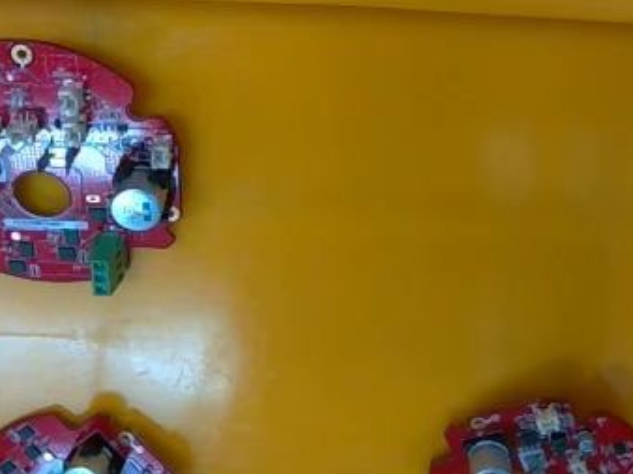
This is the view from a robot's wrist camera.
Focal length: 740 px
**Question:** Need to know how long the green connector block at (107, 257) is before moving on. In centimetres, please.
**Answer:** 2.0 cm.

**Question:** Using depth, how far is the green connector block at (107, 257) from the round red circuit board at (17, 465) (centimetres)?
**Answer:** 11.1 cm.

